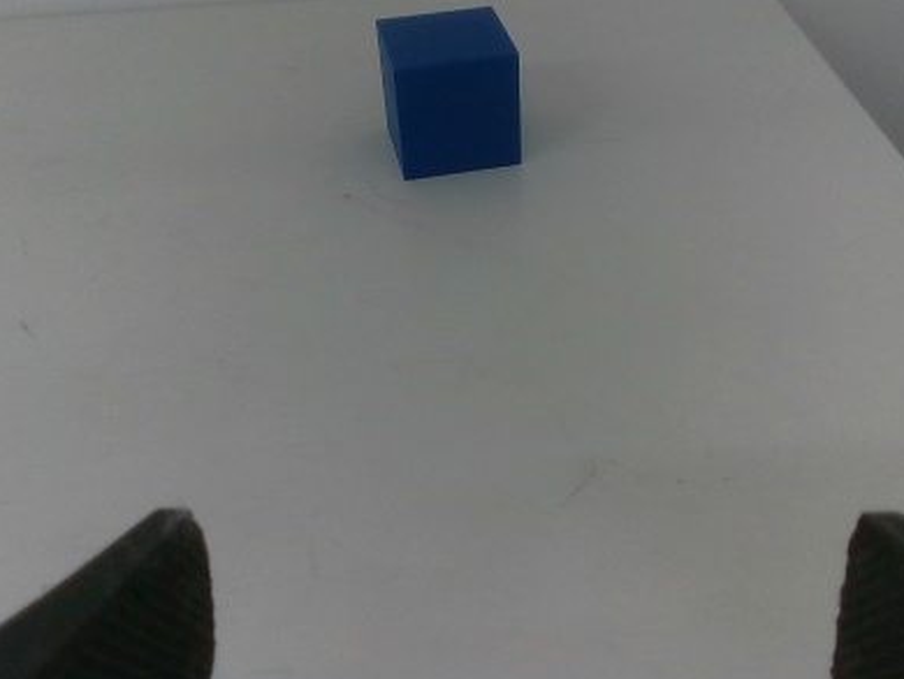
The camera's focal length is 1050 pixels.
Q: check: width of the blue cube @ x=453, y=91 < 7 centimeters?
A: yes
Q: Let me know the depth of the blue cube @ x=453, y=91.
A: 0.425 meters or so.
